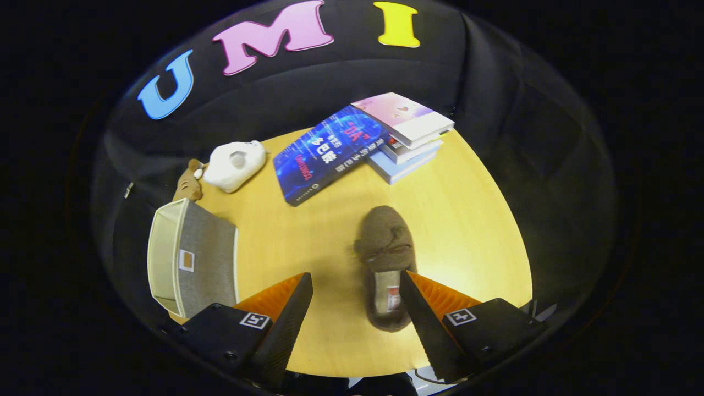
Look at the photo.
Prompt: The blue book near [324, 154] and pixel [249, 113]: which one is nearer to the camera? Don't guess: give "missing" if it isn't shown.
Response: the blue book near [324, 154]

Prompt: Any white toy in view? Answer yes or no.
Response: yes

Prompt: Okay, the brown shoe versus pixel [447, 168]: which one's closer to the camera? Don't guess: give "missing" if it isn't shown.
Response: the brown shoe

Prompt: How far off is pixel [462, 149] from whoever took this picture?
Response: 0.417 m

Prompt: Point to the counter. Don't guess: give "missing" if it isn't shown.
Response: [467, 220]

